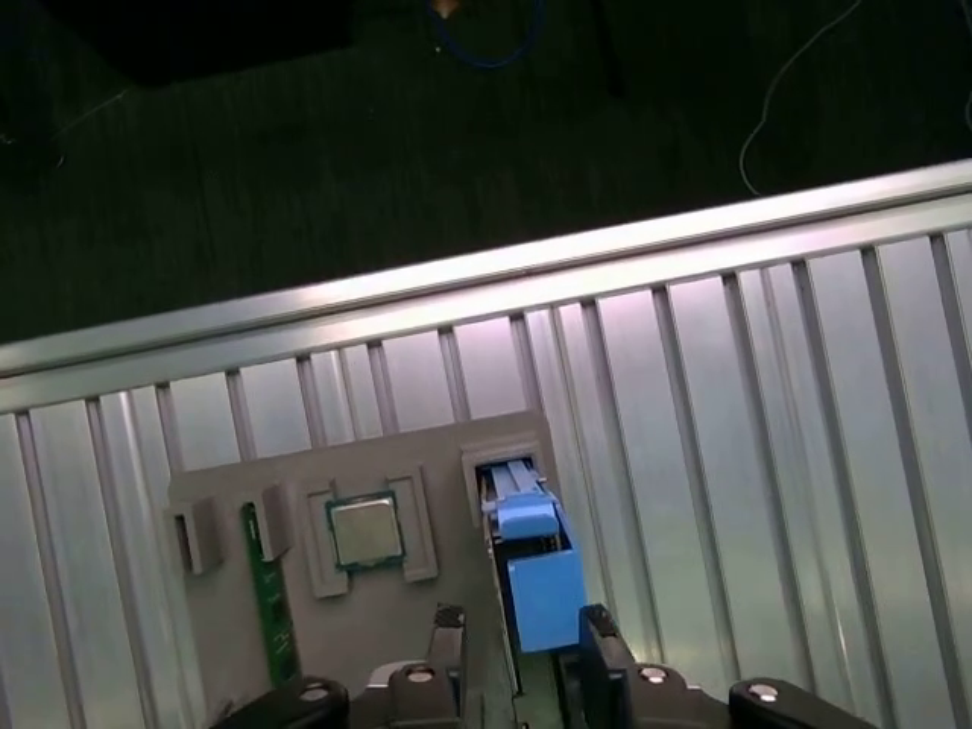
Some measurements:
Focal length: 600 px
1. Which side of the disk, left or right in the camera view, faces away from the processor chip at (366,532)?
right
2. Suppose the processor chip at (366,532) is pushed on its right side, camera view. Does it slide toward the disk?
no
